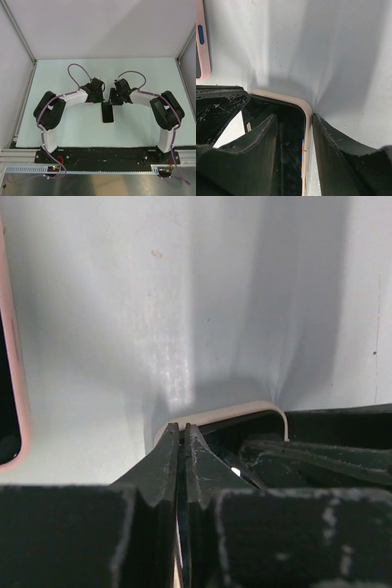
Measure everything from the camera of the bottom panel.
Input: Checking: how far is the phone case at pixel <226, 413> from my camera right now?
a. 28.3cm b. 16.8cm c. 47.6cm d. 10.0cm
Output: b.
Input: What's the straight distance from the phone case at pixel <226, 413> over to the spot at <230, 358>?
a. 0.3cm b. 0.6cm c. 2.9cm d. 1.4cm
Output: c.
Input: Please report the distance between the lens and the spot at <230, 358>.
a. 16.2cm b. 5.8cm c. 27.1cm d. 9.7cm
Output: a.
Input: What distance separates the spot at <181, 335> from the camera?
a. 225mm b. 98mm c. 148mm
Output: c.
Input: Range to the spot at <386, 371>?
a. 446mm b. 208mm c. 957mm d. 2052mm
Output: b.
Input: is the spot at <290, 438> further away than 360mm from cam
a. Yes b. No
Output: b.
